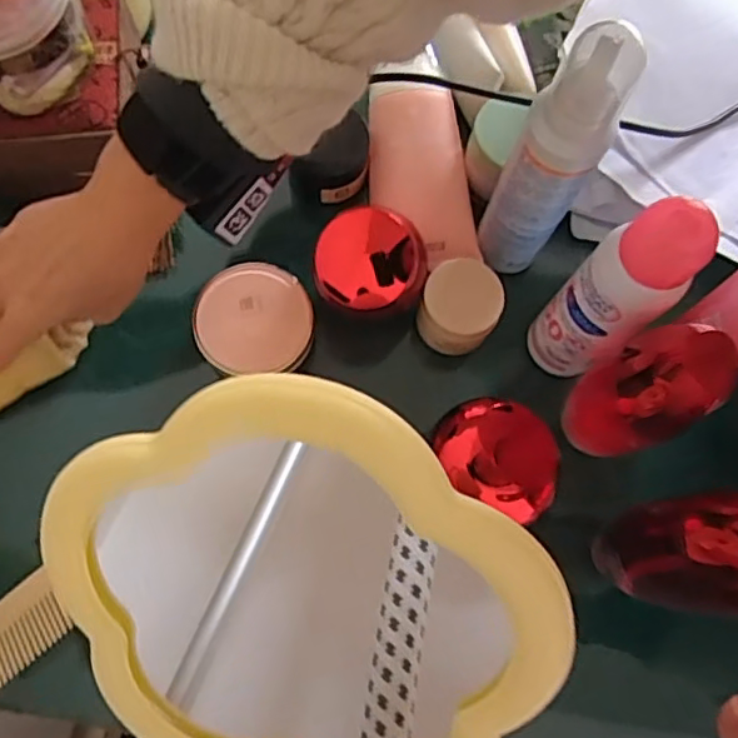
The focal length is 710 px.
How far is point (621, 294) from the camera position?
0.34m

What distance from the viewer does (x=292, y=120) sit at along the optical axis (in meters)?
0.32

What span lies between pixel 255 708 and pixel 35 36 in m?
0.49

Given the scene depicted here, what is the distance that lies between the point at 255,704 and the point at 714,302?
1.469ft

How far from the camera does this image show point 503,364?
526 millimetres

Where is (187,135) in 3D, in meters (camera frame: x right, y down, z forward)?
(-0.083, -0.107, 0.327)

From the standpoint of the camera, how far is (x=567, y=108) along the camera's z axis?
12.98 inches

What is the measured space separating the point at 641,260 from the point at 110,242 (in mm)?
257

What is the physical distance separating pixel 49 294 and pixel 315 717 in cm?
38.9

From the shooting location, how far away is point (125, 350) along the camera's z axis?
53.9 centimetres

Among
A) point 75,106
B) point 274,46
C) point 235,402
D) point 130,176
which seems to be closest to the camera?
point 235,402

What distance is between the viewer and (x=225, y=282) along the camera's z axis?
1.457 feet

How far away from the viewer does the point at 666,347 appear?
0.33m

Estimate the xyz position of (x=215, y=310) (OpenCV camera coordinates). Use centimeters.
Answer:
(-9.5, -3.6, 44.1)

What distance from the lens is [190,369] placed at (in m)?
0.56

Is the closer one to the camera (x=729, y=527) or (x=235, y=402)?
(x=235, y=402)

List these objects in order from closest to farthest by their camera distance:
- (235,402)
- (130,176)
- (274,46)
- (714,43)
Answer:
(235,402) < (274,46) < (130,176) < (714,43)

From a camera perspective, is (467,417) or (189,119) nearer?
(189,119)

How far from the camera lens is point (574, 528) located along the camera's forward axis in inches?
19.77

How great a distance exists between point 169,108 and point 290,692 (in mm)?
458

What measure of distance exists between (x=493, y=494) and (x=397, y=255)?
0.18 meters

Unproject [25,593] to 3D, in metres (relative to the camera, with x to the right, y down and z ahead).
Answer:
(-0.199, 0.130, 0.413)
